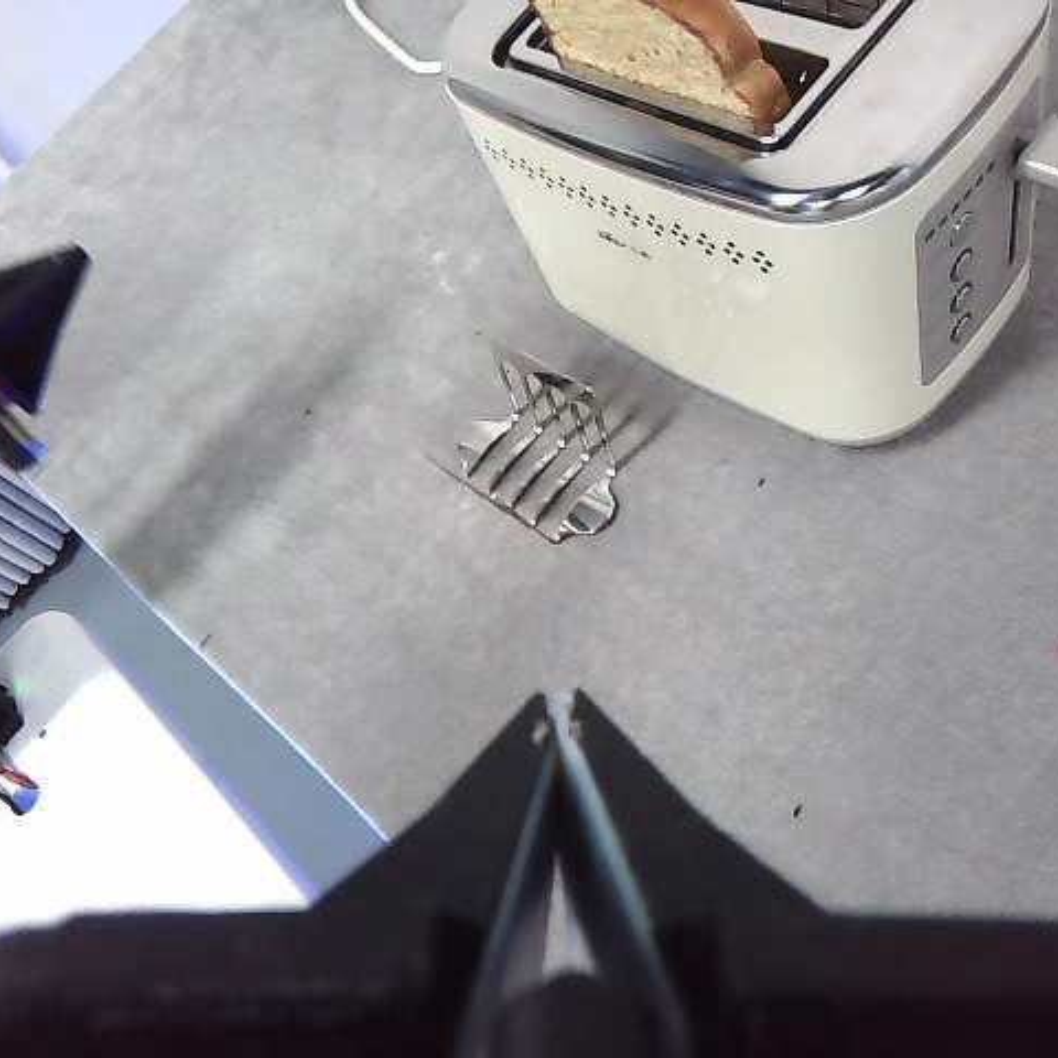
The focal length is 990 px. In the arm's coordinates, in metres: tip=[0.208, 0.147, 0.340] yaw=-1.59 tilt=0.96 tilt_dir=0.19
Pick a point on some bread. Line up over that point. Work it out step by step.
Bread: at (677, 54)
Where the gripper would land: (780, 1031)
Offset right in the picture ≈ 0.012 m (measured in the arm's xy plane; from this camera angle, the point appears left of the landing spot)
Offset up in the picture ≈ 0.297 m
Picture right, in the arm's axes = (cos(yaw), sin(yaw)) = (cos(-1.59), sin(-1.59)) = (-0.019, -1.000)
Picture up, in the arm's axes = (-sin(yaw), cos(yaw)) = (1.000, -0.019)
Move = offset right × picture right + offset up × picture up = 0.012 × (-0.019, -1.000) + 0.297 × (1.000, -0.019) = (0.297, -0.018) m
Target = tip + move = (0.208, 0.147) + (0.297, -0.018) = (0.505, 0.129) m
Distance to move = √(0.297² + (-0.018)²) = 0.298 m
Lined up before moving (within 0.02 m)? 0.298 ≥ 0.02, so no
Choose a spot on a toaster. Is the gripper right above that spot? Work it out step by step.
Toaster: at (823, 265)
Where the gripper would land: (780, 1031)
Offset right in the picture ≈ 0.054 m
Offset up in the picture ≈ 0.239 m
Picture right, in the arm's axes = (cos(yaw), sin(yaw)) = (cos(-1.59), sin(-1.59)) = (-0.019, -1.000)
Picture up, in the arm's axes = (-sin(yaw), cos(yaw)) = (1.000, -0.019)
Move = offset right × picture right + offset up × picture up = 0.054 × (-0.019, -1.000) + 0.239 × (1.000, -0.019) = (0.238, -0.059) m
Target = tip + move = (0.208, 0.147) + (0.238, -0.059) = (0.446, 0.088) m
Distance to move = √(0.238² + (-0.059)²) = 0.245 m
Lined up (within 0.02 m)? 0.245 ≥ 0.02, so no
